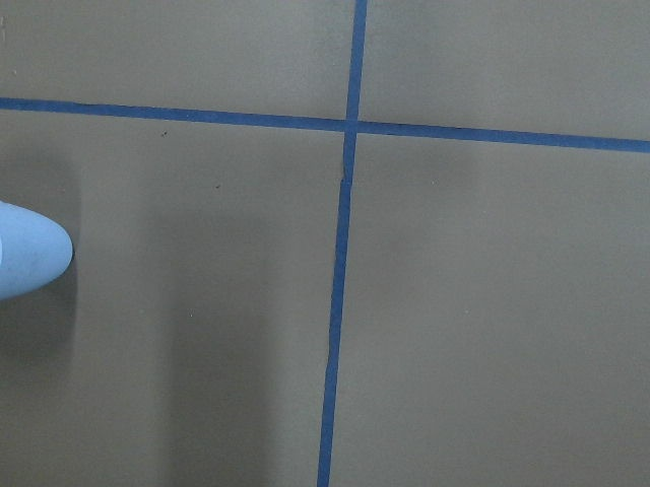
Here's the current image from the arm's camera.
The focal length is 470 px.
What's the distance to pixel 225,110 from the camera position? Around 15.9 inches
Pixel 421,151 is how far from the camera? Around 15.7 inches
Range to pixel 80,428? Around 15.9 inches
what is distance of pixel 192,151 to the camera Around 15.9 inches
